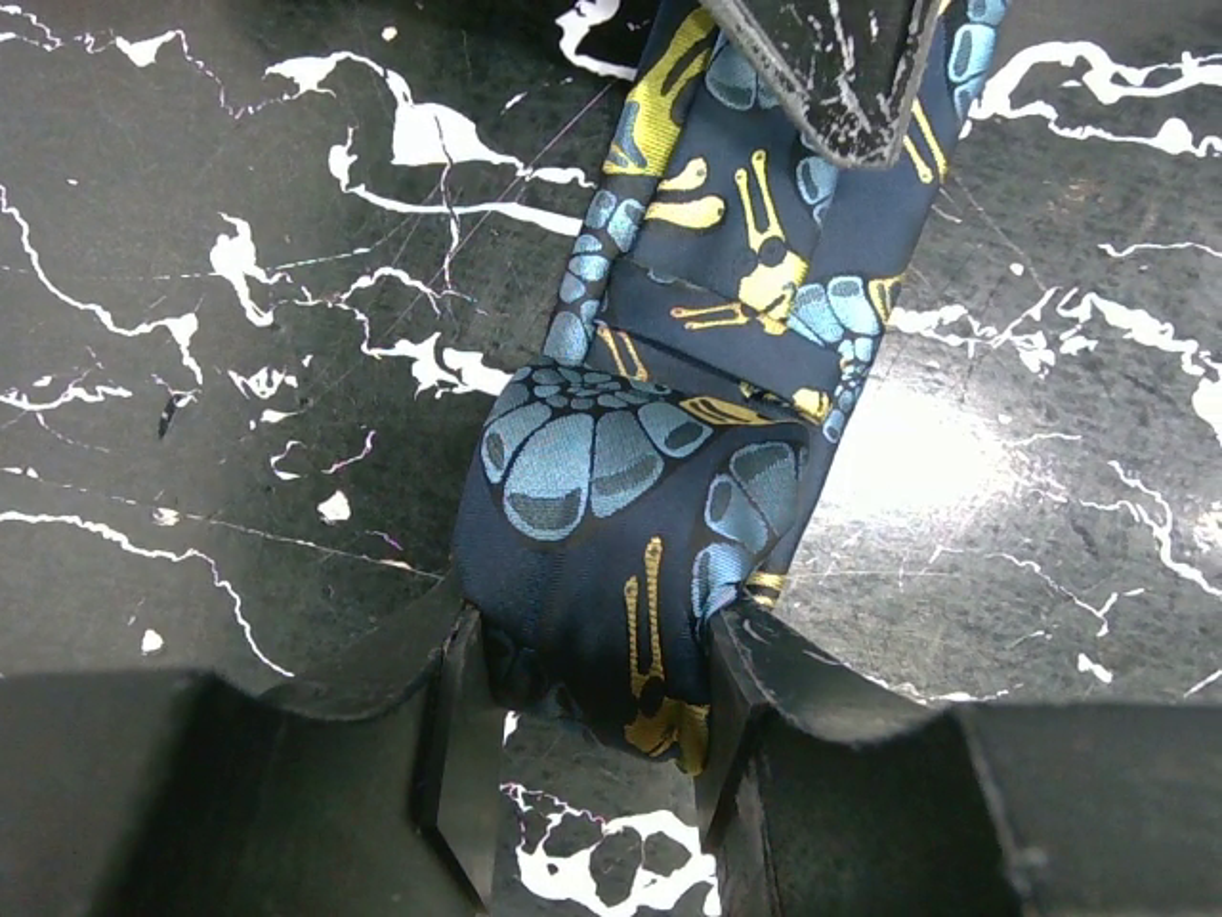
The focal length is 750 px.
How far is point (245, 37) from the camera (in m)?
0.15
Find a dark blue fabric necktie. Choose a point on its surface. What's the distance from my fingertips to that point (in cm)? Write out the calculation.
Where the fingertips would meet: at (604, 562), depth ≈ 14.9 cm
Dark blue fabric necktie: at (652, 467), depth ≈ 10.6 cm
Ahead = object depth − fingertip depth = 10.6 − 14.9 = -4.3 cm
Right of the fingertips ≈ 0.7 cm
Down from the fingertips ≈ -1.9 cm
Total distance = √(ahead² + right² + down²) = √((-4.3)² + 0.7² + (-1.9)²) = 4.8 cm
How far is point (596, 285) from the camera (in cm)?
14.9
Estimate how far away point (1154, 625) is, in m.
0.16
